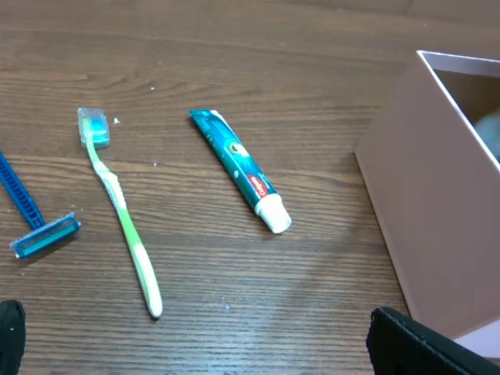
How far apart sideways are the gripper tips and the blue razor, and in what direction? left: 0.098 m
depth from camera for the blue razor roughly 0.229 m
